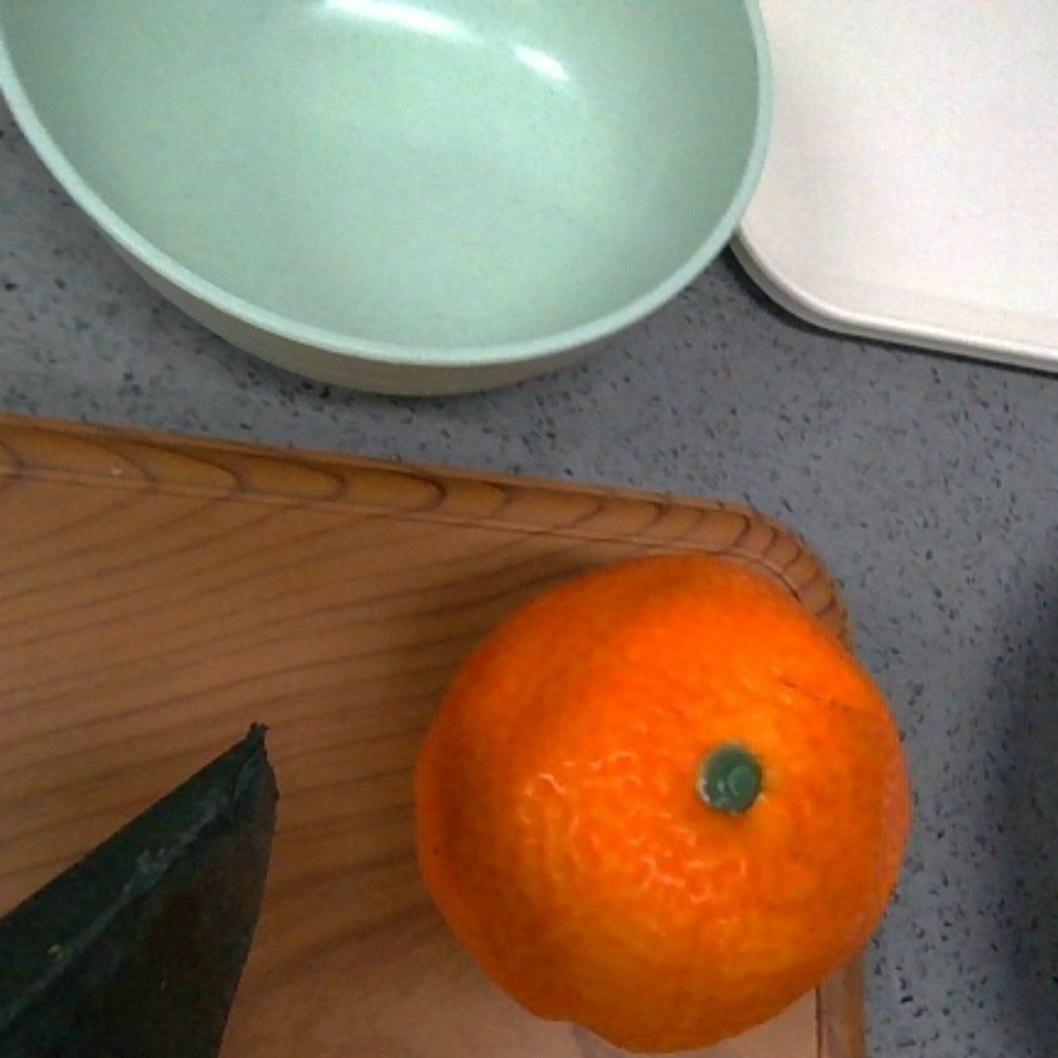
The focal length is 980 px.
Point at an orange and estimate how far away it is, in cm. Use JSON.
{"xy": [662, 789], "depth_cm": 12.2}
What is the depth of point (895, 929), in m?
0.209
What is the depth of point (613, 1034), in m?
0.130
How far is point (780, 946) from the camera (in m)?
0.123
